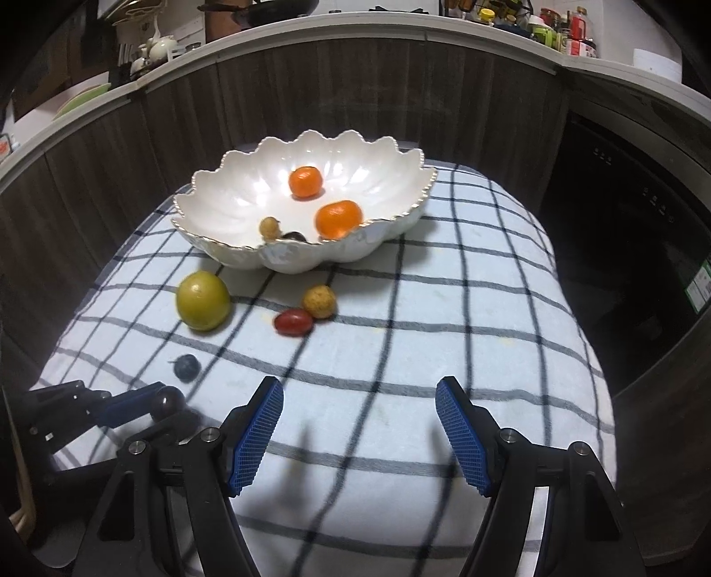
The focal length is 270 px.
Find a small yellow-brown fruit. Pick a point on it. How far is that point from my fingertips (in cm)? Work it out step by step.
Where the fingertips would meet: pixel (360, 382), depth ≈ 12.9 cm
Small yellow-brown fruit: pixel (319, 299), depth ≈ 19.9 cm
Ahead = object depth − fingertip depth = 19.9 − 12.9 = 7.0 cm
Right of the fingertips ≈ -2.9 cm
Down from the fingertips ≈ -4.2 cm
Total distance = √(ahead² + right² + down²) = √(7.0² + (-2.9)² + (-4.2)²) = 8.7 cm
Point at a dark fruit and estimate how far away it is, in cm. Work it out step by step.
Position in the image: (294, 321)
Edge pixels: (293, 308), (293, 335)
Apparent span = 335 − 308 = 27 px
True span ≈ 2.0 cm
Depth = focal length × true span ÷ apparent span = 270 × 2.0 ÷ 27 = 20.0 cm
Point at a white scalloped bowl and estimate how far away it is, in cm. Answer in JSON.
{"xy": [223, 209], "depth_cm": 29.8}
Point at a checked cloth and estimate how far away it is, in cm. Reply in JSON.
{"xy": [359, 488], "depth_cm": 13.0}
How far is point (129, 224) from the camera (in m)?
0.705
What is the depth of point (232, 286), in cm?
24.0
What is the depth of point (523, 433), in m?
0.137
